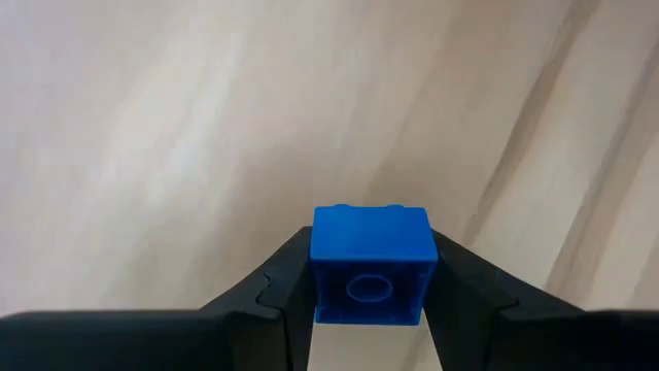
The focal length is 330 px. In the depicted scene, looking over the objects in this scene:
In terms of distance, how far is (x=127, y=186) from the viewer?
117 mm

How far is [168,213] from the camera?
120 millimetres

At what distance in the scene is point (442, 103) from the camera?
0.138 metres

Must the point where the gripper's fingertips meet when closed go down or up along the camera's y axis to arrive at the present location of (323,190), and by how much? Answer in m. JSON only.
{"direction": "up", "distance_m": 0.019}

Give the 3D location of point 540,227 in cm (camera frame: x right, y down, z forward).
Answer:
(9.3, 1.7, 14.9)

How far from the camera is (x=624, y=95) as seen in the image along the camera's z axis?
155 millimetres

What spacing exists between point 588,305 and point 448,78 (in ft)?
0.410

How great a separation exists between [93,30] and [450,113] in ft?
0.446

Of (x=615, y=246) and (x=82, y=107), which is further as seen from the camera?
(x=615, y=246)

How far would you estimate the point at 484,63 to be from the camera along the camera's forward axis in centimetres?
14.1

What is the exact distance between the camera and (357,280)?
8.7 centimetres

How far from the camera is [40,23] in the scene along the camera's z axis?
4.36 inches

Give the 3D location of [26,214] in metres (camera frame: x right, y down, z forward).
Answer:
(-0.104, 0.009, 0.112)

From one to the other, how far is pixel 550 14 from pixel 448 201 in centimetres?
9.5

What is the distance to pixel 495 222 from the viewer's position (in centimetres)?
14.4

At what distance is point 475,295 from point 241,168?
90mm

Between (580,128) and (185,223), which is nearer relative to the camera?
(185,223)

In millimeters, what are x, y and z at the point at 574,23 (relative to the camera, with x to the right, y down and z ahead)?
(109, -74, 148)

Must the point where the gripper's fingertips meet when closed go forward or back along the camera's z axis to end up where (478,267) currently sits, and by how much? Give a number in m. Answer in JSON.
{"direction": "back", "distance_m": 0.035}

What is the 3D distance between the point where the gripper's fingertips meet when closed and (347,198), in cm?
2.7

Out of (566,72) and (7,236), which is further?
(566,72)

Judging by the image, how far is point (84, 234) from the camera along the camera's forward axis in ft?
0.378

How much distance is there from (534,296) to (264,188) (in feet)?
0.303

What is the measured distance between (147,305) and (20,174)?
0.201 feet

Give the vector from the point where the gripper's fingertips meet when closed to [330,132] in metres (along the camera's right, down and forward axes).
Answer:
(-0.011, -0.041, 0.020)

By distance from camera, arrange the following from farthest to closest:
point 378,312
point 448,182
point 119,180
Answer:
point 448,182 > point 119,180 > point 378,312

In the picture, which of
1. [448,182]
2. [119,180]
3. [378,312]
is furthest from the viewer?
[448,182]
